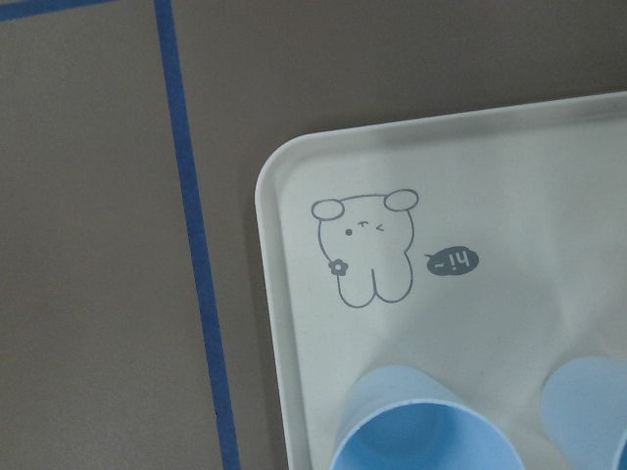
Quick one: depth of point (91, 422)? A rough figure will do. Spell it out.
=> Two hundred sixty-seven millimetres
the depth at point (368, 38)? A rough figure will do. Spell it out.
=> Two hundred sixty-two millimetres
How much distance separates the camera from point (550, 18)? A rough figure will do. Spell it out.
=> Two hundred fifty-seven millimetres
